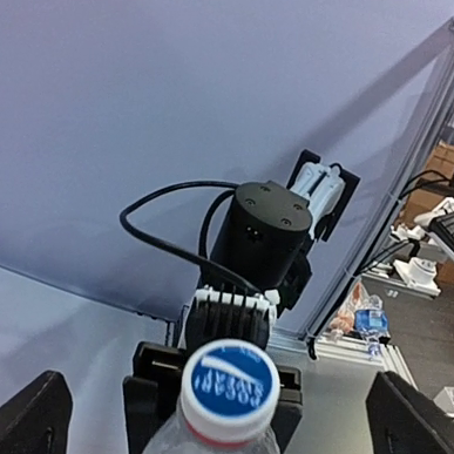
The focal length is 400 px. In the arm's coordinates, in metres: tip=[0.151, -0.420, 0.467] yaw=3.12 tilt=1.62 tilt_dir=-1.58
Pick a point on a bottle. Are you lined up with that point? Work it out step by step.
Bottle: pixel (218, 438)
Spot straight below the gripper: (201, 423)
Gap right in the image ≈ 0.009 m
Gap up in the image ≈ 0.002 m
Image right, in the arm's axes = (cos(yaw), sin(yaw)) = (cos(3.12), sin(3.12)) = (-1.000, 0.022)
Image up, in the arm's axes = (-sin(yaw), cos(yaw)) = (-0.022, -1.000)
Move = gap right × image right + gap up × image up = 0.009 × (-1.000, 0.022) + 0.002 × (-0.022, -1.000) = (-0.009, -0.002) m
Goal = tip + move = (0.151, -0.420) + (-0.009, -0.002) = (0.142, -0.422) m
Distance to move = √((-0.009)² + (-0.002)²) = 0.009 m
Lined up (within 0.02 m)? 0.009 < 0.02, so yes
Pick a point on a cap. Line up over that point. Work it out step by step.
Cap: pixel (229, 379)
Spot straight below the gripper: (201, 423)
Gap right in the image ≈ 0.006 m
Gap up in the image ≈ 0.013 m
Image right, in the arm's axes = (cos(yaw), sin(yaw)) = (cos(3.12), sin(3.12)) = (-1.000, 0.022)
Image up, in the arm's axes = (-sin(yaw), cos(yaw)) = (-0.022, -1.000)
Move = gap right × image right + gap up × image up = 0.006 × (-1.000, 0.022) + 0.013 × (-0.022, -1.000) = (-0.006, -0.013) m
Goal = tip + move = (0.151, -0.420) + (-0.006, -0.013) = (0.145, -0.433) m
Distance to move = √((-0.006)² + (-0.013)²) = 0.014 m
Lined up before the move (within 0.02 m)? 0.014 < 0.02, so yes
